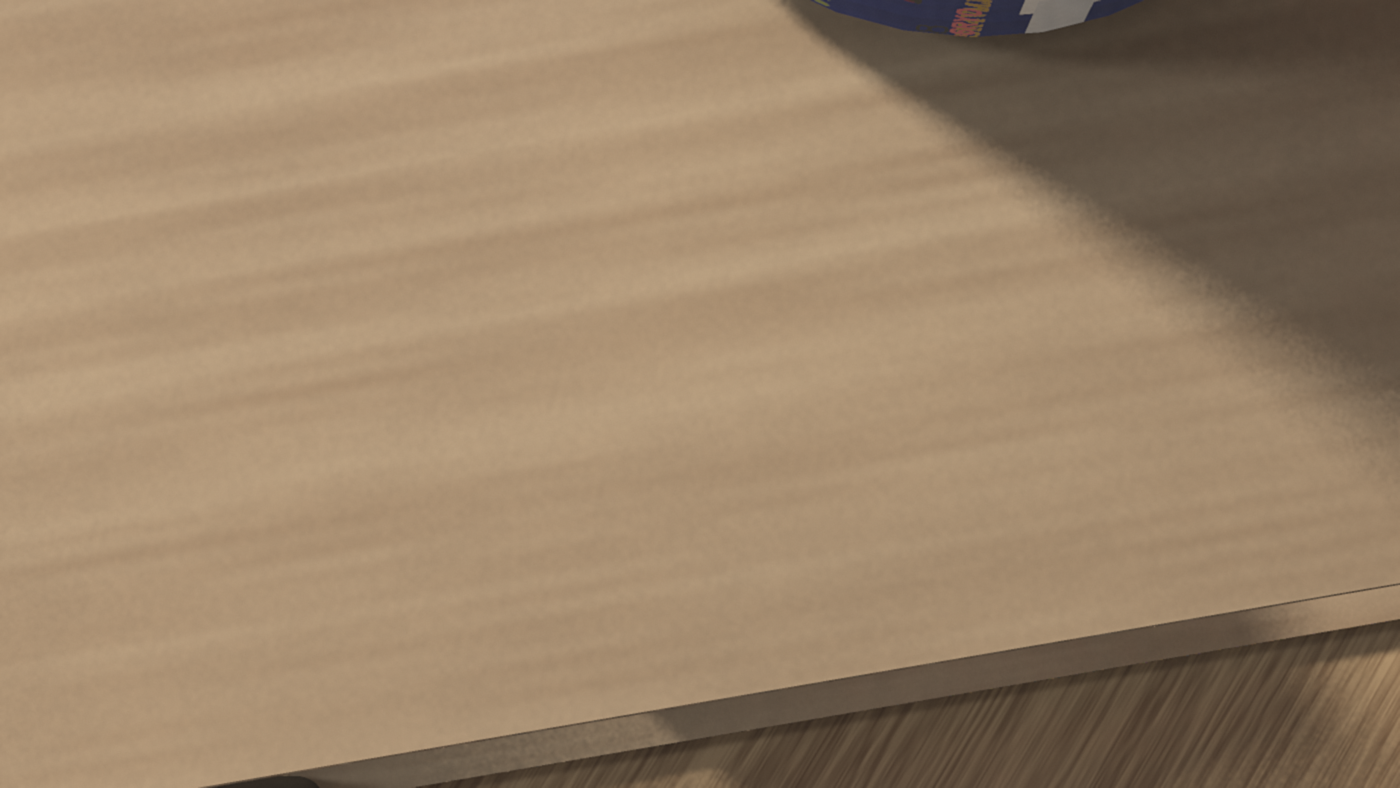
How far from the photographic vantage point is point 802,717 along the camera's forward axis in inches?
16.48

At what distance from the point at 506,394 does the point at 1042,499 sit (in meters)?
0.05

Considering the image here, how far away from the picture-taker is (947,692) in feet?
1.38

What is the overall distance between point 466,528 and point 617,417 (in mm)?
16

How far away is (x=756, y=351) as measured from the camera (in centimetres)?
20.0

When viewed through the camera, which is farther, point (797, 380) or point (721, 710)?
point (721, 710)

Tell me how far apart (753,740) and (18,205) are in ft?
0.81

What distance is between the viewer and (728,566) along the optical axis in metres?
0.20

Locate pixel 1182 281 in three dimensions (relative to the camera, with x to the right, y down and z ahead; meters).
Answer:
(0.042, -0.010, 0.201)

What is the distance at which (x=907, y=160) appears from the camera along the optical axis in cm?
20.2

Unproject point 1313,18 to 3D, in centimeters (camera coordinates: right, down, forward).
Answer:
(5.5, -3.4, 20.5)

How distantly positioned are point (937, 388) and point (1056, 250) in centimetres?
1.6

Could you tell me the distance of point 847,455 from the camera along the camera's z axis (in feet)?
0.65

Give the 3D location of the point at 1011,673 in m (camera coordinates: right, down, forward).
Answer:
(0.057, 0.051, 0.420)

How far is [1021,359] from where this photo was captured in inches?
7.85

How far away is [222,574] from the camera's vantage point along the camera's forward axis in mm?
196

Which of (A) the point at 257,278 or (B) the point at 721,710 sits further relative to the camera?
(B) the point at 721,710

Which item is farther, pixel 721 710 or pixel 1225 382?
pixel 721 710

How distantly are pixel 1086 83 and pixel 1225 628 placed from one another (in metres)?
0.24

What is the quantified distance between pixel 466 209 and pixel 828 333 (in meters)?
0.03

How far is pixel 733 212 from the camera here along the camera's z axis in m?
0.20
